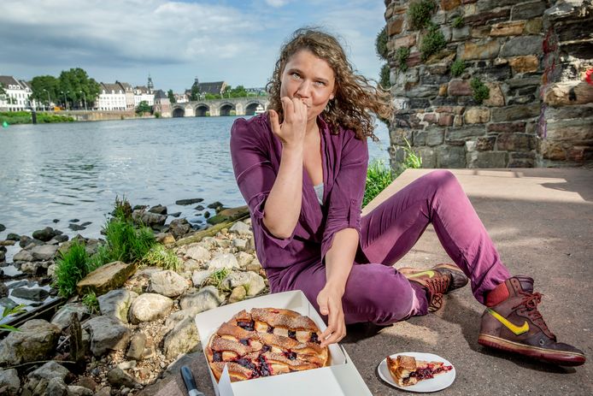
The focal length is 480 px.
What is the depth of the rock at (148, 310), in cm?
379.3
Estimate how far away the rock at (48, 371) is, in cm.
306.4
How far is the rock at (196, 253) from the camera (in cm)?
518.0
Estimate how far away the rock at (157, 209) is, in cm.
1000.8
